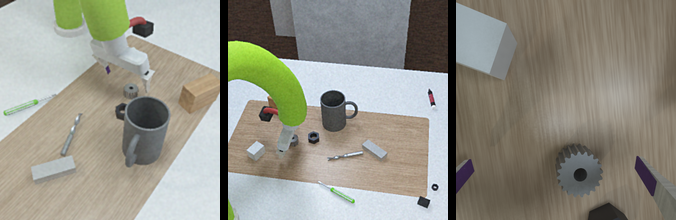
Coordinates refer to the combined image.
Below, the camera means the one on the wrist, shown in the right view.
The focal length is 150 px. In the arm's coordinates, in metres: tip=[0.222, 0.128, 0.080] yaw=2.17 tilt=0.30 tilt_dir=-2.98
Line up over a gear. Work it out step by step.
Gear: at (581, 176)
Going straight down, the gripper lands at: (552, 152)
Gap right in the picture ≈ 0.019 m
Gap up in the picture ≈ -0.014 m
Picture right, in the arm's axes = (cos(yaw), sin(yaw)) = (cos(2.17), sin(2.17)) = (-0.564, 0.826)
Picture up, in the arm's axes = (-sin(yaw), cos(yaw)) = (-0.826, -0.564)
Move = gap right * picture right + gap up * picture up = 0.019 * (-0.564, 0.826) + (-0.014) * (-0.826, -0.564) = (0.001, 0.024) m
New position = tip + move = (0.222, 0.128) + (0.001, 0.024) = (0.223, 0.152) m
Distance to move = sqrt(0.001^2 + 0.024^2) = 0.024 m
Already lined up (within 0.02 m)? 0.024 >= 0.02, so no
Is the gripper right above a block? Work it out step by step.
Block: at (483, 42)
Going straight down, the gripper lands at: (552, 152)
Gap right in the picture ≈ -0.038 m
Gap up in the picture ≈ 0.074 m
Picture right, in the arm's axes = (cos(yaw), sin(yaw)) = (cos(2.17), sin(2.17)) = (-0.564, 0.826)
Picture up, in the arm's axes = (-sin(yaw), cos(yaw)) = (-0.826, -0.564)
Move = gap right * picture right + gap up * picture up = -0.038 * (-0.564, 0.826) + 0.074 * (-0.826, -0.564) = (-0.040, -0.073) m
New position = tip + move = (0.222, 0.128) + (-0.040, -0.073) = (0.182, 0.055) m
Distance to move = sqrt((-0.040)^2 + (-0.073)^2) = 0.083 m
Lined up (within 0.02 m)? 0.083 >= 0.02, so no
